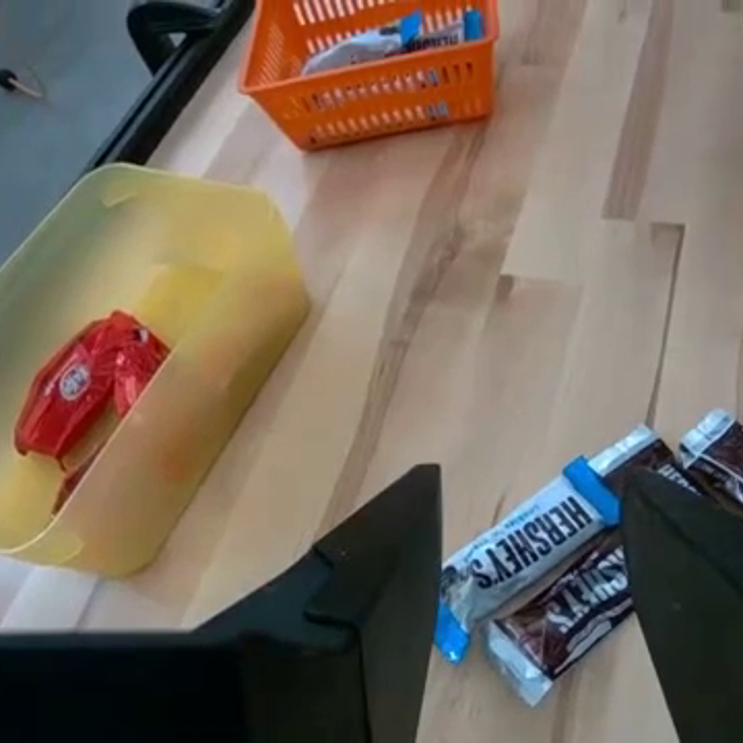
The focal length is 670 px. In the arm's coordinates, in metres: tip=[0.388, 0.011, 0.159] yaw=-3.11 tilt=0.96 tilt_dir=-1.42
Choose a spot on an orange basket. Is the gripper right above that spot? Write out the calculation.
Orange basket: pixel (428, 89)
Where the gripper would land: (576, 681)
Error right in the image: about -0.055 m
Error up in the image: about 0.311 m
Image right, in the arm's axes = (cos(yaw), sin(yaw)) = (cos(-3.11), sin(-3.11)) = (-1.000, -0.032)
Image up, in the arm's axes = (-sin(yaw), cos(yaw)) = (0.032, -1.000)
Move = error right * image right + error up * image up = -0.055 * (-1.000, -0.032) + 0.311 * (0.032, -1.000) = (0.065, -0.309) m
New position = tip + move = (0.388, 0.011) + (0.065, -0.309) = (0.453, -0.298) m
Length of the move = sqrt(0.065^2 + (-0.309)^2) = 0.316 m
Lined up (within 0.02 m)? 0.316 >= 0.02, so no
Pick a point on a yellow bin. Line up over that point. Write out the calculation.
Yellow bin: pixel (162, 246)
Where the gripper would land: (576, 681)
Error right in the image: about -0.214 m
Error up in the image: about 0.232 m
Image right, in the arm's axes = (cos(yaw), sin(yaw)) = (cos(-3.11), sin(-3.11)) = (-1.000, -0.032)
Image up, in the arm's axes = (-sin(yaw), cos(yaw)) = (0.032, -1.000)
Move = error right * image right + error up * image up = -0.214 * (-1.000, -0.032) + 0.232 * (0.032, -1.000) = (0.221, -0.225) m
New position = tip + move = (0.388, 0.011) + (0.221, -0.225) = (0.609, -0.214) m
Length of the move = sqrt(0.221^2 + (-0.225)^2) = 0.315 m
Lined up to begin with (within 0.02 m)? 0.315 >= 0.02, so no
